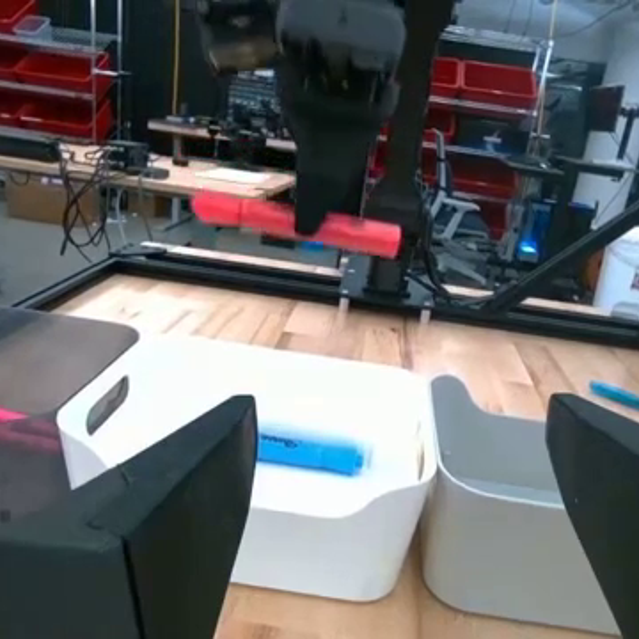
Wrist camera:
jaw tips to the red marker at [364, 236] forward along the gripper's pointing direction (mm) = 228
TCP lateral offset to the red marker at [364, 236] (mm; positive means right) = -6
